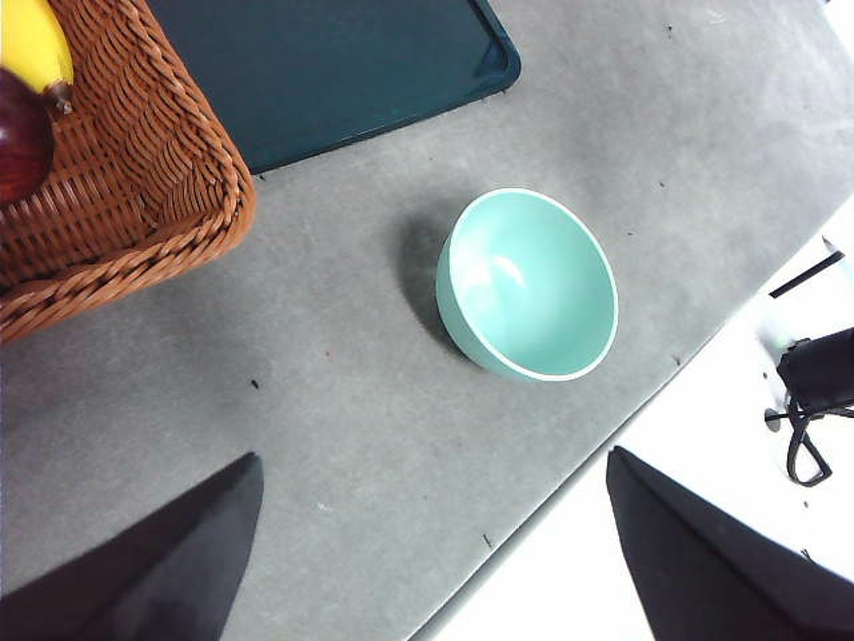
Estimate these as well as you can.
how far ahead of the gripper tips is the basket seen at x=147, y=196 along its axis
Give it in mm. 202
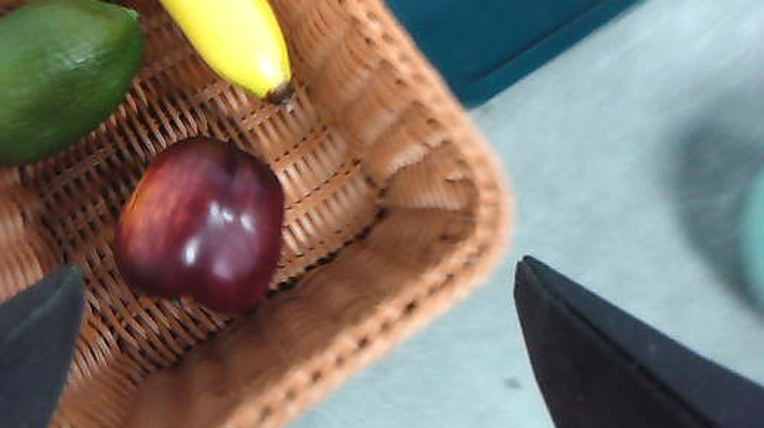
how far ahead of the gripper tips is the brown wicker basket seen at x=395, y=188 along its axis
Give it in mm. 154
